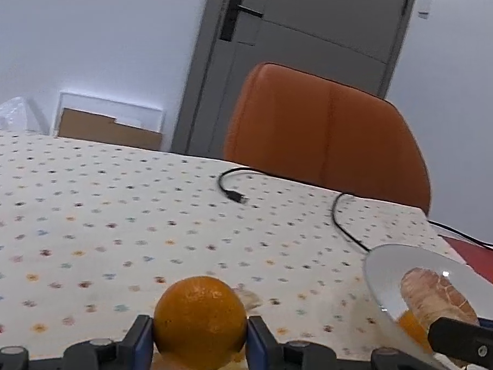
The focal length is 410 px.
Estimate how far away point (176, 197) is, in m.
0.42
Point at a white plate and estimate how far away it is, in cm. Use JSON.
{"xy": [385, 265], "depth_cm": 33.7}
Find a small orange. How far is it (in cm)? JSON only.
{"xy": [201, 321], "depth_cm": 13.6}
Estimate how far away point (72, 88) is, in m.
1.60
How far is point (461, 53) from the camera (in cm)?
113.2
